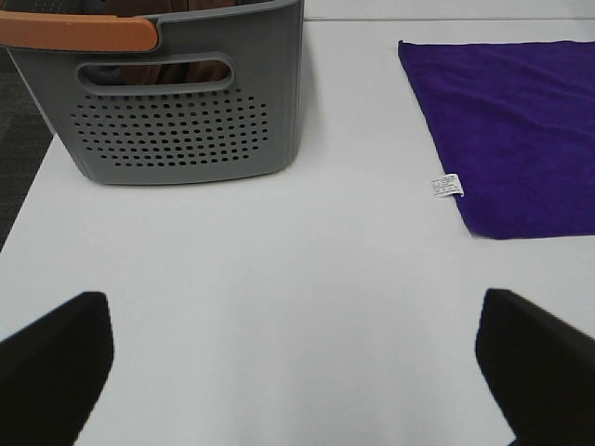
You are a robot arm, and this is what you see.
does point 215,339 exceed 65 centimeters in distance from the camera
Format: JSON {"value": false}
